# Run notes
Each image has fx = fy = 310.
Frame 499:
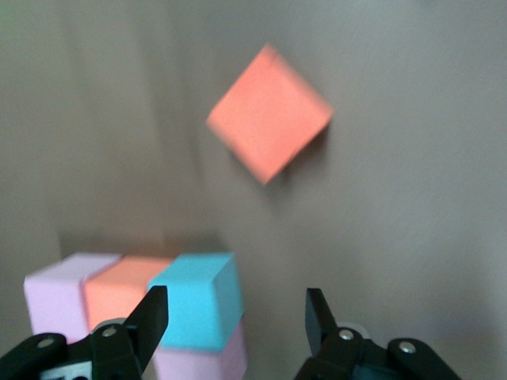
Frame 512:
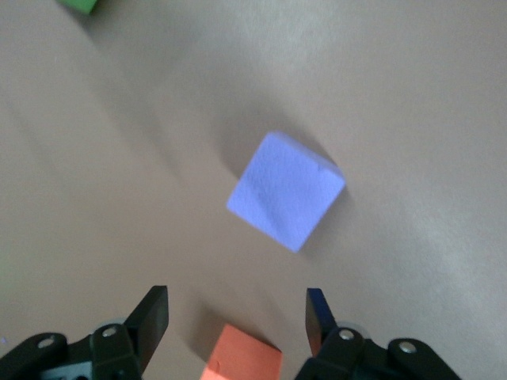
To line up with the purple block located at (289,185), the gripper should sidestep right.
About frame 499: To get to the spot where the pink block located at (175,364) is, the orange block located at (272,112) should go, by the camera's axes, 0.079 m left, 0.199 m down and 0.060 m forward.
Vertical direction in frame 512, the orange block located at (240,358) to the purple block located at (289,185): up.
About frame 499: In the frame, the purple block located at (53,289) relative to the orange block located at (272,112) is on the left.
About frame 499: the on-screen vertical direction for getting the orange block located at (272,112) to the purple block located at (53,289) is down
